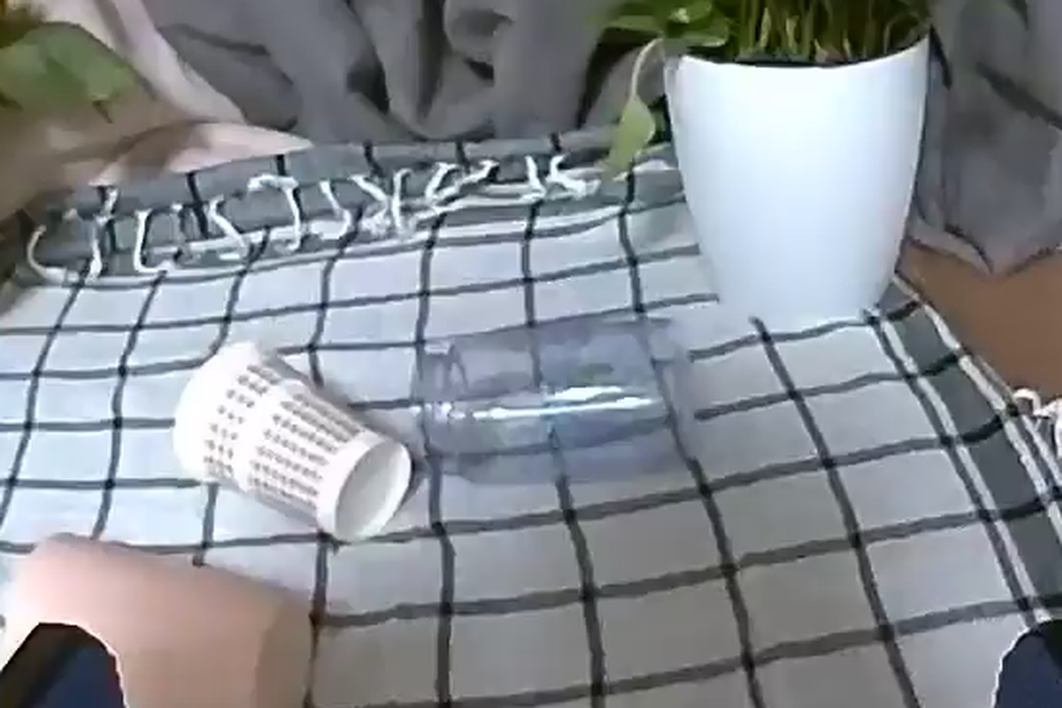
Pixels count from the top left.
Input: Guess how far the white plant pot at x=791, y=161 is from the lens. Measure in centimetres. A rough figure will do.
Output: It's roughly 58 centimetres from the lens.
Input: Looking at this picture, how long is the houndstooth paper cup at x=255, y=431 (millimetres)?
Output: Probably 112 millimetres.
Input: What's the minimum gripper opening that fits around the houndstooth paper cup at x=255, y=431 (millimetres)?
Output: Around 56 millimetres, I'd say.
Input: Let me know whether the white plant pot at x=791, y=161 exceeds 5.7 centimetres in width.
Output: Yes
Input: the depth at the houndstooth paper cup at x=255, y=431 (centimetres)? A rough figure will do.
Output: The camera is 52 centimetres from the houndstooth paper cup at x=255, y=431.
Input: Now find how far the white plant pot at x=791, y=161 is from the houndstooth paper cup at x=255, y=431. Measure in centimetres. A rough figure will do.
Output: Roughly 29 centimetres.
